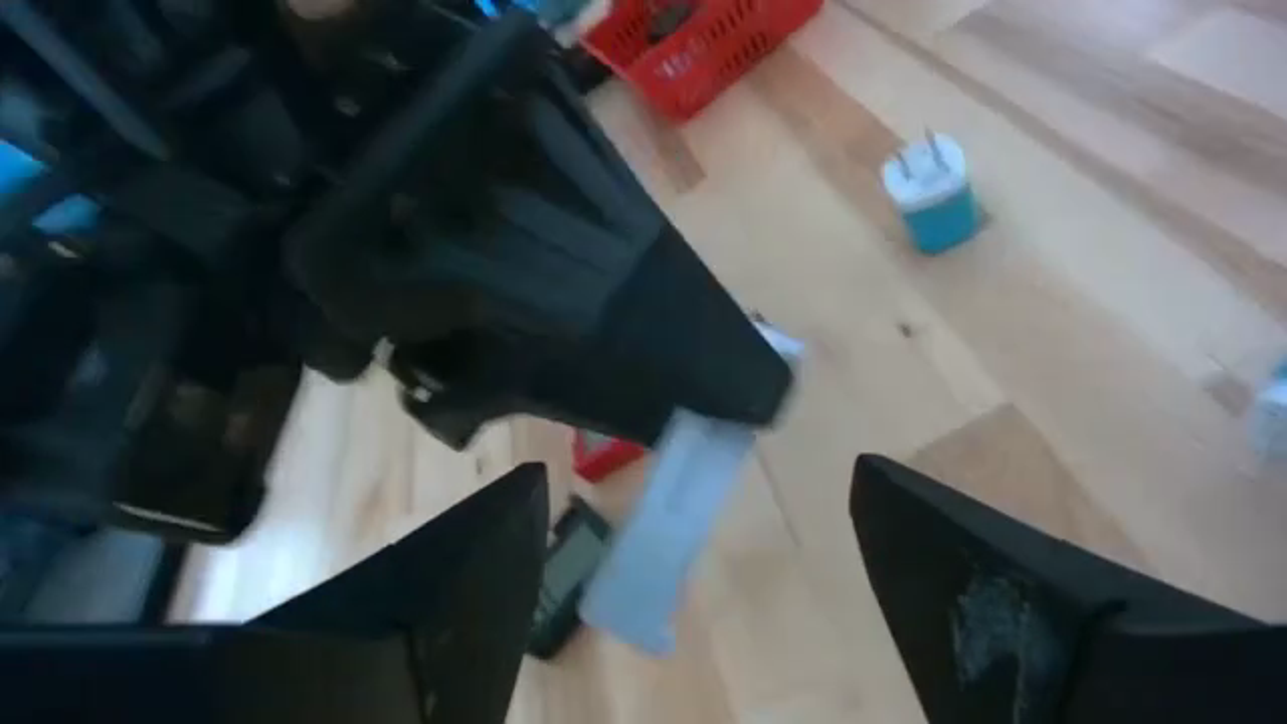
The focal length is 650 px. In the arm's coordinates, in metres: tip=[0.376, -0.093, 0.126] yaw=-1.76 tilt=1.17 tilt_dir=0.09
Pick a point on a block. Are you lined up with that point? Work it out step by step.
Block: pixel (674, 527)
Where the gripper would land if lowered straight down: (927, 686)
Error right in the image ≈ -0.015 m
Error up in the image ≈ 0.001 m
Image right, in the arm's axes = (cos(yaw), sin(yaw)) = (cos(-1.76), sin(-1.76)) = (-0.188, -0.982)
Image up, in the arm's axes = (-sin(yaw), cos(yaw)) = (0.982, -0.188)
Move = error right * image right + error up * image up = -0.015 * (-0.188, -0.982) + 0.001 * (0.982, -0.188) = (0.004, 0.015) m
New position = tip + move = (0.376, -0.093) + (0.004, 0.015) = (0.380, -0.078) m
Distance to move = sqrt(0.004^2 + 0.015^2) = 0.016 m
Lined up (within 0.02 m)? 0.016 < 0.02, so yes
